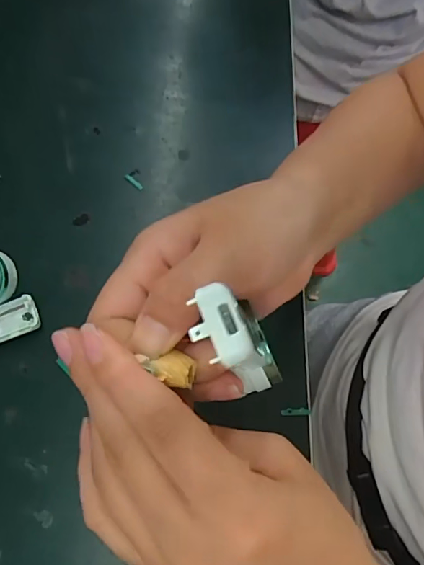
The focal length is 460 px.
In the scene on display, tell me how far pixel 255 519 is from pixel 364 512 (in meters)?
0.254

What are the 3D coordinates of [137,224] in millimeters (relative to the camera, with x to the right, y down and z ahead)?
(-57, -43, 349)

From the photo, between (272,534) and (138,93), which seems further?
(138,93)

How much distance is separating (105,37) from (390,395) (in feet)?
1.309

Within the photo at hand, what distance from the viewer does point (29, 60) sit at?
41.6 cm

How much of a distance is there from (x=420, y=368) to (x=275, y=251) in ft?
0.547

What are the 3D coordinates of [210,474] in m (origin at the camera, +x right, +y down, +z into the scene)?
(0.000, 0.058, 0.134)

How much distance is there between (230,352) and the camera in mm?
126

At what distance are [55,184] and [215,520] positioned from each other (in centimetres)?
29.9

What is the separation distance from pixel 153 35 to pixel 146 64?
4.3 centimetres

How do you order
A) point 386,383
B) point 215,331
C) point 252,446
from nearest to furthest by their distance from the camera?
point 215,331, point 252,446, point 386,383

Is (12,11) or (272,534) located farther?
(12,11)

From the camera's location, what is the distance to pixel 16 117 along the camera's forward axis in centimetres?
38.8

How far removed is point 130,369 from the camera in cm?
14.6

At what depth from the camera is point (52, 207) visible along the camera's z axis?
0.349 metres

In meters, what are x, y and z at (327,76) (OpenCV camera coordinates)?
(0.168, -0.299, 0.695)

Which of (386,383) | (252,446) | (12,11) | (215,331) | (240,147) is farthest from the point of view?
(12,11)

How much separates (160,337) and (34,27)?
40.7cm

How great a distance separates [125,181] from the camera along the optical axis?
0.364 meters

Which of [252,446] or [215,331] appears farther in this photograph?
[252,446]

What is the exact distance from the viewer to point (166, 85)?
41.7cm

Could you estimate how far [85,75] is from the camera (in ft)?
1.380

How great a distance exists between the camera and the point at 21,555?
0.243m
